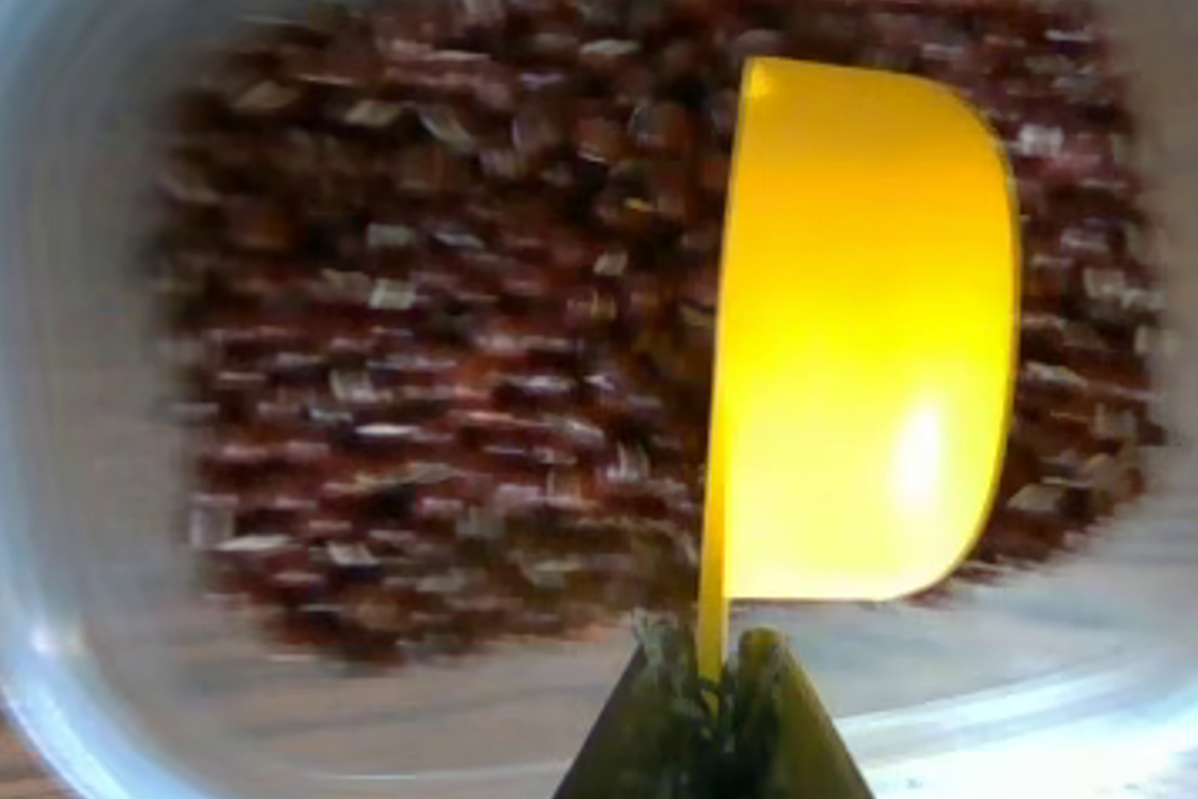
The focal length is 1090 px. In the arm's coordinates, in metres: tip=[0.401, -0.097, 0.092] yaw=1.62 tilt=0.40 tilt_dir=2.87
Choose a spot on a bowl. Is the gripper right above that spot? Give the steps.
Bowl: at (286, 770)
Going straight down, the gripper lands at: (675, 510)
Error right in the picture ≈ -0.065 m
Error up in the picture ≈ -0.057 m
Picture right, in the arm's axes = (cos(yaw), sin(yaw)) = (cos(1.62), sin(1.62)) = (-0.049, 0.999)
Picture up, in the arm's axes = (-sin(yaw), cos(yaw)) = (-0.999, -0.049)
Move = error right × picture right + error up × picture up = -0.065 × (-0.049, 0.999) + (-0.057) × (-0.999, -0.049) = (0.060, -0.062) m
Goal = tip + move = (0.401, -0.097) + (0.060, -0.062) = (0.461, -0.159) m
Length of the move = √(0.060² + (-0.062)²) = 0.086 m
Lined up (within 0.02 m)? 0.086 ≥ 0.02, so no
